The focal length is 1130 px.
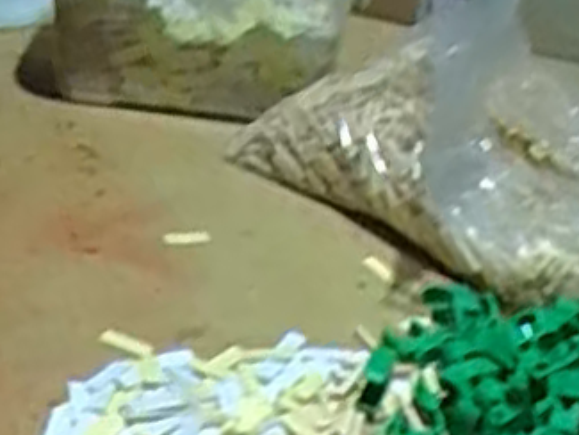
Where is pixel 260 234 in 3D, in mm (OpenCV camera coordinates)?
(-18, 10, 694)

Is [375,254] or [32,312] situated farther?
[375,254]

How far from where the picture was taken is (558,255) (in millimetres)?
635

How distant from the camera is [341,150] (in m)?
0.70

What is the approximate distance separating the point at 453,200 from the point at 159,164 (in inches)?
7.94

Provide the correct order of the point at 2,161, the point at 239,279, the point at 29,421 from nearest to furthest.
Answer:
the point at 29,421 < the point at 239,279 < the point at 2,161

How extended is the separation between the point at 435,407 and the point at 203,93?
316 mm

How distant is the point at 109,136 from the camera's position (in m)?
0.76

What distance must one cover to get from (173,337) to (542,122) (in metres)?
0.32

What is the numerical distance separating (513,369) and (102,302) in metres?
0.21

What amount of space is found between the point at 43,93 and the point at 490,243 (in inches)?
13.23

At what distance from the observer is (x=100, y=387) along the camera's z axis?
52.8 centimetres

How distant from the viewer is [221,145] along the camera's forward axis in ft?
2.50

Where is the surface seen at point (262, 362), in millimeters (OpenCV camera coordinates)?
(-14, 73, 569)

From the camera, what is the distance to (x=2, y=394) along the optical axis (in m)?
0.52

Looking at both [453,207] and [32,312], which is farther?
[453,207]

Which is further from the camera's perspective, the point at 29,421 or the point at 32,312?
the point at 32,312

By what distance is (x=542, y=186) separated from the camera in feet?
2.29

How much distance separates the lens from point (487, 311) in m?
0.61

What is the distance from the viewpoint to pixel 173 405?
52.4 centimetres

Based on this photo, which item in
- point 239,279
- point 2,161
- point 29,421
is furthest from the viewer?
point 2,161

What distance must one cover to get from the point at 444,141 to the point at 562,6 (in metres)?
0.33

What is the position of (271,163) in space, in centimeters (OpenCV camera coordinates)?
(-1.2, -3.6, 74.0)
